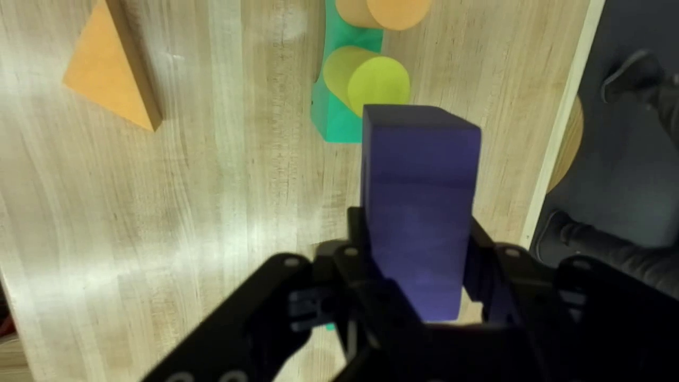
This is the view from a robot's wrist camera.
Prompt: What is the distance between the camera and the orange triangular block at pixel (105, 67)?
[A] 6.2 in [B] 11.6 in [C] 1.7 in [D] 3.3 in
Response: B

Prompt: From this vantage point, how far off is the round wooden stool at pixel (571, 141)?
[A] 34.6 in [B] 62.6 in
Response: A

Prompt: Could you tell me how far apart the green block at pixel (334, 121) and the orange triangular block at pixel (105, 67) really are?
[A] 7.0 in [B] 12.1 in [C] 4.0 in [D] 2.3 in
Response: A

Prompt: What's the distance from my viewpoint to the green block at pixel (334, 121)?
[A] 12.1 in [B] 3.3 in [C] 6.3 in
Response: A

